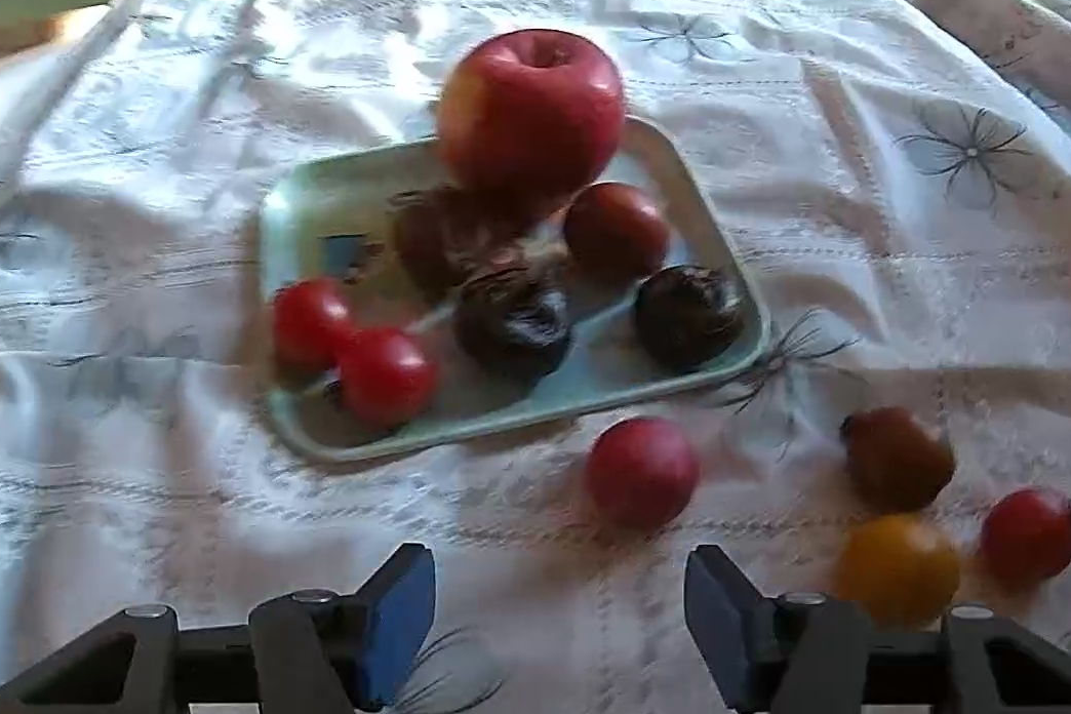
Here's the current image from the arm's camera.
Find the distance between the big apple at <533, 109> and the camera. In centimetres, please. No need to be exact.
26 centimetres.

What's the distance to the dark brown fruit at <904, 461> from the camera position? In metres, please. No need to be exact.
0.23 metres.

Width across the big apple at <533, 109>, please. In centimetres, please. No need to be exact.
7 centimetres.

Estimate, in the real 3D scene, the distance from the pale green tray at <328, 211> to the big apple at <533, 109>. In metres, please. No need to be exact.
0.11 metres.

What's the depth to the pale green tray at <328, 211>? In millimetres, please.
311 millimetres.

